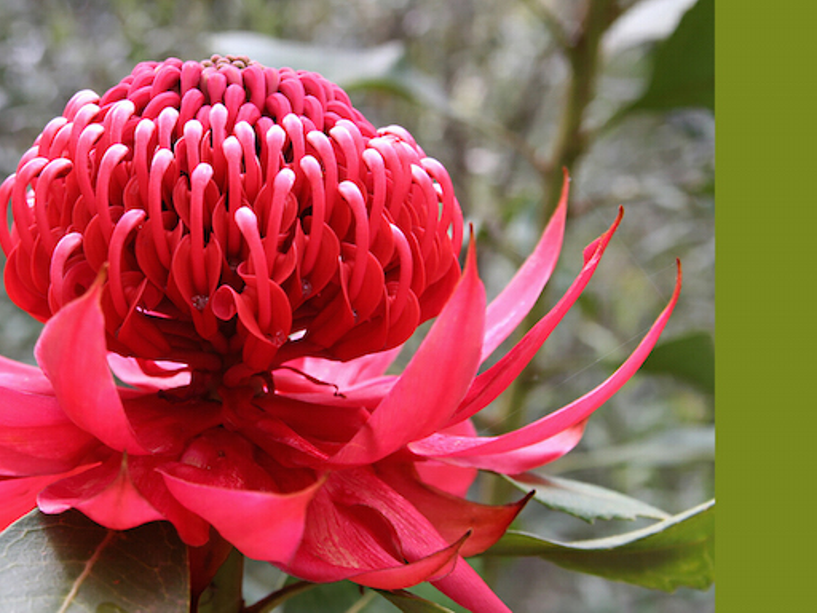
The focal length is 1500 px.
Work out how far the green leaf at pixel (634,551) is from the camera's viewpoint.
The z-distance from the camera to the green leaf at pixel (634,551) is 29.5 centimetres.
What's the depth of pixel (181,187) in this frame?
From where the picture was taken, pixel (181,187) is about 25.9 centimetres away.
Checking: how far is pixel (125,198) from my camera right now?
Pixel (125,198) sits 26.1 centimetres from the camera.
